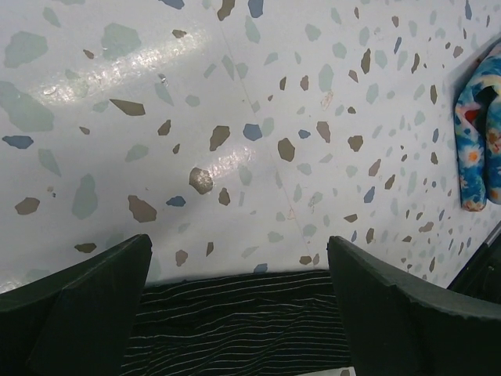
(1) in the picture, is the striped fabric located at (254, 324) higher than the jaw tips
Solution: no
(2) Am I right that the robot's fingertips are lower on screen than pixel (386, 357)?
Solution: no
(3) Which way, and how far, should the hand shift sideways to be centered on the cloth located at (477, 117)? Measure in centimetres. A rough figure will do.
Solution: right 27
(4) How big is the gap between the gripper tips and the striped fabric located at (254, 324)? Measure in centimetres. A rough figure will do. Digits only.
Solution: 12
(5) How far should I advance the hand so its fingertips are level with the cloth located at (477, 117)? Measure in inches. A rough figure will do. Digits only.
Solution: 8
